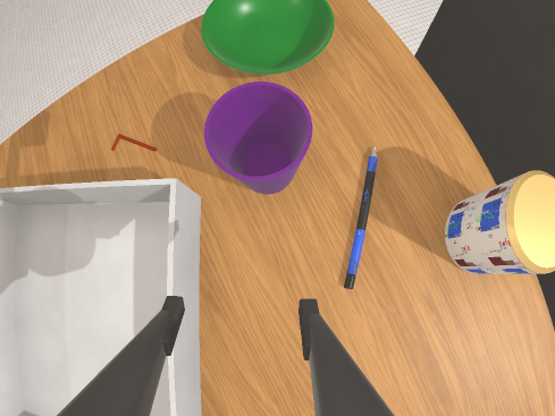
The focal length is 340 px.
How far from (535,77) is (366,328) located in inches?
20.99

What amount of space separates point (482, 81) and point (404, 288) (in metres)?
0.552

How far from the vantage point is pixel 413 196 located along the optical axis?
0.986ft

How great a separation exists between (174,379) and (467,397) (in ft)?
0.917

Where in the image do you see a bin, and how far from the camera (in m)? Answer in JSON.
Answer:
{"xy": [84, 306], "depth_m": 0.293}

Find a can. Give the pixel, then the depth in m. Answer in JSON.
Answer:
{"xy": [513, 227], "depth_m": 0.184}

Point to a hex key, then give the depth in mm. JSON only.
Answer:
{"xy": [132, 141], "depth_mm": 319}

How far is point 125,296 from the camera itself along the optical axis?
11.54 inches

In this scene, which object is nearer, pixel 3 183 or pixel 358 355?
pixel 358 355

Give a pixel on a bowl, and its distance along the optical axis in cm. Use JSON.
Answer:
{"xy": [267, 25], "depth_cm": 33.6}

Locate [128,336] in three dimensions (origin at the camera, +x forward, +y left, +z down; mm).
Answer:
(286, 143, 125)

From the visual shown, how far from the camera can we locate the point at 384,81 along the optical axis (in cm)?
32.2

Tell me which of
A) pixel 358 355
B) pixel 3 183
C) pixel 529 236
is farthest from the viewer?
pixel 3 183

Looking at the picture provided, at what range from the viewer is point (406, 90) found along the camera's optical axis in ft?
1.048

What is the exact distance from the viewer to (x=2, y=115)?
1.131 meters

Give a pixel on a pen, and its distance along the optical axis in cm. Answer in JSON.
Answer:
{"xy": [361, 221], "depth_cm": 29.0}

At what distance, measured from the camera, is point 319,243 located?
0.976 feet

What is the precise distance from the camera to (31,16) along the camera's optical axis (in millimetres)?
1235

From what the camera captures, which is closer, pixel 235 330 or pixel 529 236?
pixel 529 236

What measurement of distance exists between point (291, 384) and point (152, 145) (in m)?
0.269

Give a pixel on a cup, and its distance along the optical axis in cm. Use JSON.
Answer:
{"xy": [259, 135], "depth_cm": 29.5}

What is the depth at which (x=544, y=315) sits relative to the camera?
27.2 cm

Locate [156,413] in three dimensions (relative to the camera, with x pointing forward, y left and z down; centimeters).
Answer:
(27.2, 11.7, 20.3)
